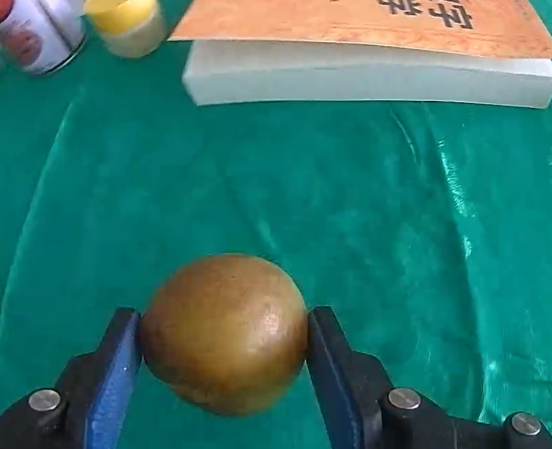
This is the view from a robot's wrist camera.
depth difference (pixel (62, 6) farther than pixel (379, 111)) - 4.3cm
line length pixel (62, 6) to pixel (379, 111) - 23.7cm
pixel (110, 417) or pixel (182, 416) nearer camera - pixel (110, 417)
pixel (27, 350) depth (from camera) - 18.4cm
